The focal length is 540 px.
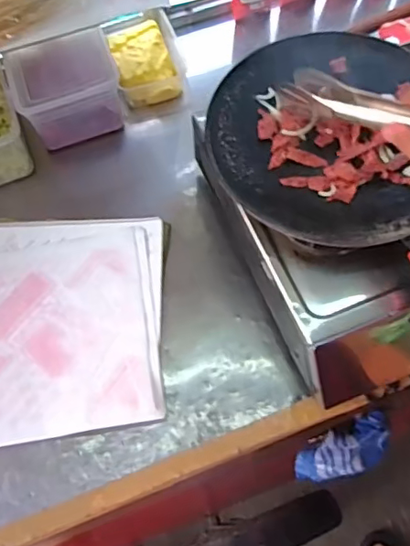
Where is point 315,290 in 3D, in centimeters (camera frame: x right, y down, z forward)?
(11.5, 1.6, 57.6)

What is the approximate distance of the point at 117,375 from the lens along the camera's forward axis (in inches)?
25.83

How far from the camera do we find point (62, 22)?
0.594 m

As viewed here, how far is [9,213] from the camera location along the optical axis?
2.750ft

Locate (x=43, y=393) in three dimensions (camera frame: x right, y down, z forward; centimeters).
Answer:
(-18.8, 13.8, 65.0)

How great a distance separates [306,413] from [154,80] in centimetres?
51.9

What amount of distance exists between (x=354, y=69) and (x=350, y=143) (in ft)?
0.340

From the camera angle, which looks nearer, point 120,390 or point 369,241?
point 369,241

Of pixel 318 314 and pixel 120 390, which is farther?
pixel 120 390

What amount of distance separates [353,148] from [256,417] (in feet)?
1.061

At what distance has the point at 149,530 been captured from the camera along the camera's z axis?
1224 mm

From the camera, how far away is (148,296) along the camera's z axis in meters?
0.696

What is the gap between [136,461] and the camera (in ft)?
2.064

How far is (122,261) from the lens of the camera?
0.717 m

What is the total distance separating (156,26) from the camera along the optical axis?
2.822 feet

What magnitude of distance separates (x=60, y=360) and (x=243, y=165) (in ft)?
1.043

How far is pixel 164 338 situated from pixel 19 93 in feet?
1.262

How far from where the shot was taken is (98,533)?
1185 mm

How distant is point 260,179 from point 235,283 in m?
0.164

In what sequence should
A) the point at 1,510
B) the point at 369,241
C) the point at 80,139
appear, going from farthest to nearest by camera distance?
1. the point at 80,139
2. the point at 1,510
3. the point at 369,241

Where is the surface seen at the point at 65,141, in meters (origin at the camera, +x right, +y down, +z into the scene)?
(-0.210, -0.199, 0.800)

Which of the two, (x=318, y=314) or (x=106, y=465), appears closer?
(x=318, y=314)

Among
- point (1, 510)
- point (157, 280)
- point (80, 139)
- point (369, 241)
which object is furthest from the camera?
point (80, 139)
